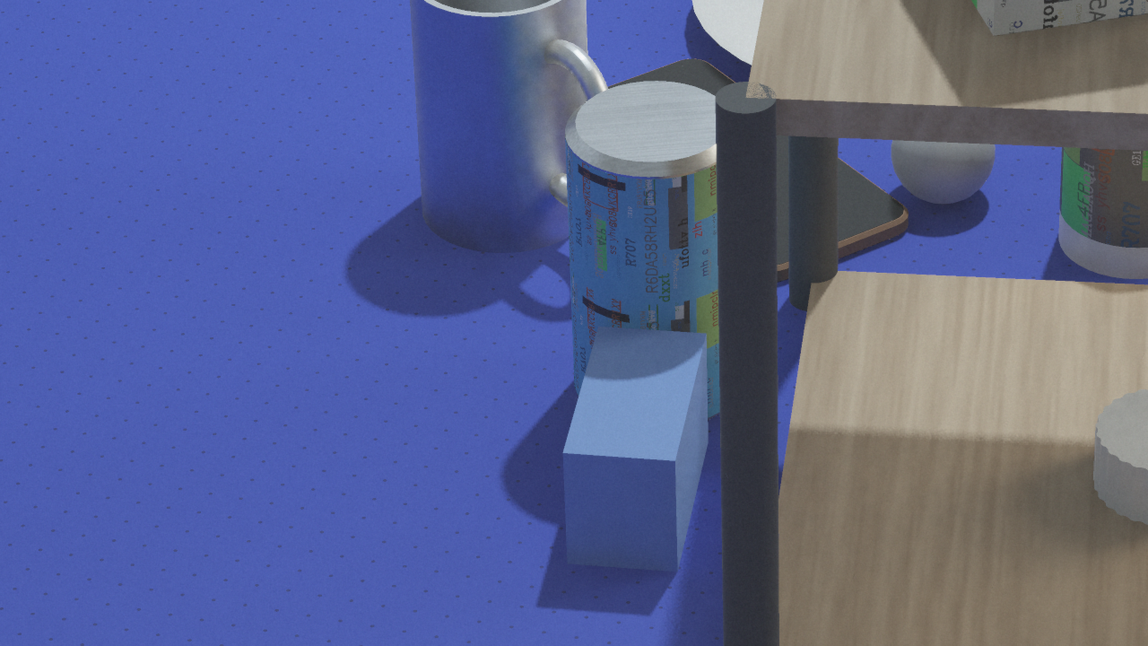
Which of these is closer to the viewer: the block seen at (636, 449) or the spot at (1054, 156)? block seen at (636, 449)
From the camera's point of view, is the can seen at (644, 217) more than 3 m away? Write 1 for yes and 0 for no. 0
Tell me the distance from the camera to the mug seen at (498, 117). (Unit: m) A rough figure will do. 1.8
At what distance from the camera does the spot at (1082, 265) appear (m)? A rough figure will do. 1.8
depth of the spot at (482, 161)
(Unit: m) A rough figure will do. 1.8
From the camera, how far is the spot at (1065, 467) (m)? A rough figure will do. 1.6
